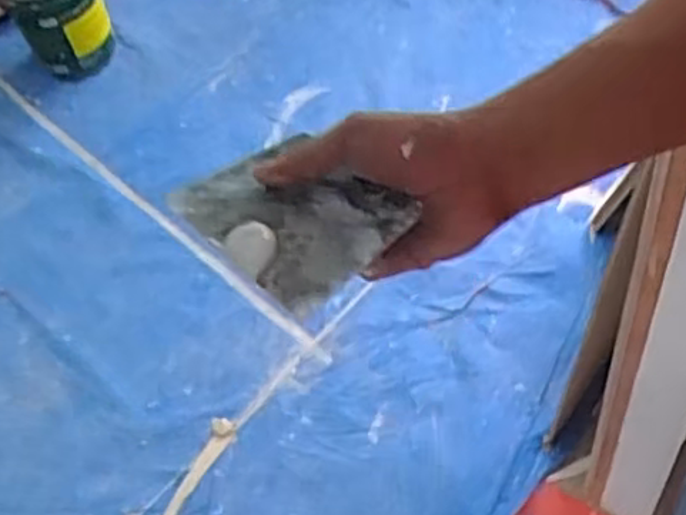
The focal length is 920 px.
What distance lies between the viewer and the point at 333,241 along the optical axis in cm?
48.0

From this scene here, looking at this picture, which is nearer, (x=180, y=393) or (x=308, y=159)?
(x=308, y=159)

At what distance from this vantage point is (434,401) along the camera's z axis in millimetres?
2192

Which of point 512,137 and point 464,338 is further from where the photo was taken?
point 464,338

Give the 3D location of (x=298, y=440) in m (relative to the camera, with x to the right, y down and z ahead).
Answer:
(-0.106, 0.438, 2.169)

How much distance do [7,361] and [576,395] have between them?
1431mm

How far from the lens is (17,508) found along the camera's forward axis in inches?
83.68

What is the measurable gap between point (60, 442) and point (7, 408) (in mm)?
182

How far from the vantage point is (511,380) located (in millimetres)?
2205

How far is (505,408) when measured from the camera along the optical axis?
2.162 m

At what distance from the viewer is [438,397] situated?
219.4 centimetres

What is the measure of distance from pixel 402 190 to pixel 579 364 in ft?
5.367

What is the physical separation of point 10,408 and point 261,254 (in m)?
2.006

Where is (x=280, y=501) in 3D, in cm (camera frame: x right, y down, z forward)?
(-14.5, 56.2, 206.9)

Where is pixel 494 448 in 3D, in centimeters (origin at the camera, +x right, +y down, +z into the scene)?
(35.5, 44.9, 210.7)

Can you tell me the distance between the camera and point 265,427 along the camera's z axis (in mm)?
2183

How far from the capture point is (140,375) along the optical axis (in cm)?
231.9

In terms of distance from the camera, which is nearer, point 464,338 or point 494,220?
point 494,220

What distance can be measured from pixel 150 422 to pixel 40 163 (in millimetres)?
944

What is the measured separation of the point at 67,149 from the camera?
2.779 metres

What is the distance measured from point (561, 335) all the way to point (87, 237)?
1322mm
